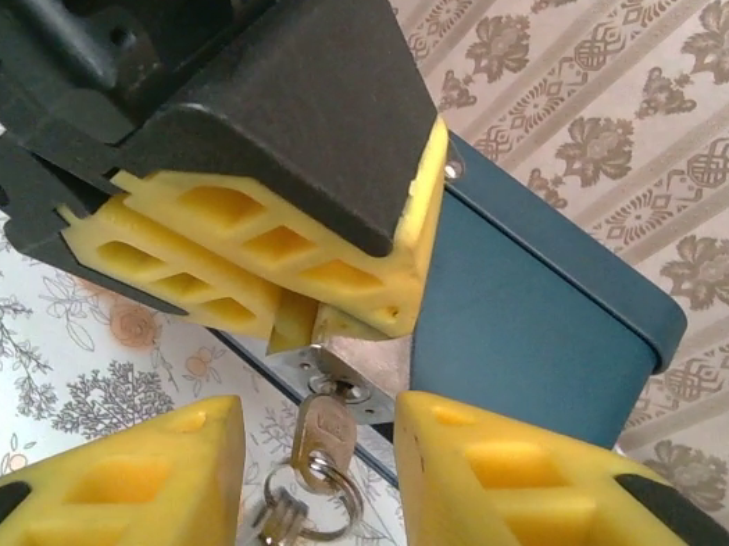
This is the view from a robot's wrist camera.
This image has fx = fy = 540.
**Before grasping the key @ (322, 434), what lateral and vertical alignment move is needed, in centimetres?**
right: 0.0, down: 0.3

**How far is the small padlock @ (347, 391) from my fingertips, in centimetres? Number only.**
1.0

